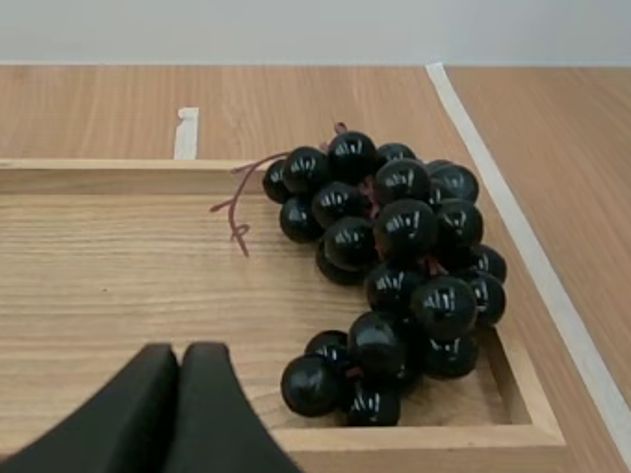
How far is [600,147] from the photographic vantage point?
43.2 cm

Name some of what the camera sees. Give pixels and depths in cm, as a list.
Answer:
- grapes (392, 269): 25.3 cm
- wooden tray (75, 305): 29.2 cm

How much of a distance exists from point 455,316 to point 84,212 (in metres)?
0.187

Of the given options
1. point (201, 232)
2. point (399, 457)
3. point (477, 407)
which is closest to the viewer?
point (399, 457)

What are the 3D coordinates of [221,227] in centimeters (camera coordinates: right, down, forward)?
(-4.4, -0.5, 33.6)

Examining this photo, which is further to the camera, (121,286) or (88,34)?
(88,34)

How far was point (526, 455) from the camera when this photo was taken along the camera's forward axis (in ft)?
0.791

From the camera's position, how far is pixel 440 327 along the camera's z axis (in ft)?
0.773

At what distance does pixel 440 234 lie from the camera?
260 mm

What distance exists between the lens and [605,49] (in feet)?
1.670

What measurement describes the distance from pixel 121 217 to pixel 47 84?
0.161m

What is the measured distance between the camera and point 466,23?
483 millimetres

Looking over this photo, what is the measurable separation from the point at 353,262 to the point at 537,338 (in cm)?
8.7

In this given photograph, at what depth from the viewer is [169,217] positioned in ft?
1.107

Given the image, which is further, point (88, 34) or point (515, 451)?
point (88, 34)

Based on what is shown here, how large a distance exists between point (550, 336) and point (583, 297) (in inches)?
1.28

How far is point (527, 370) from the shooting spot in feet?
0.860

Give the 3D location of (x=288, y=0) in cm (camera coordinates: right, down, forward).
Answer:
(-1.7, -15.2, 45.6)
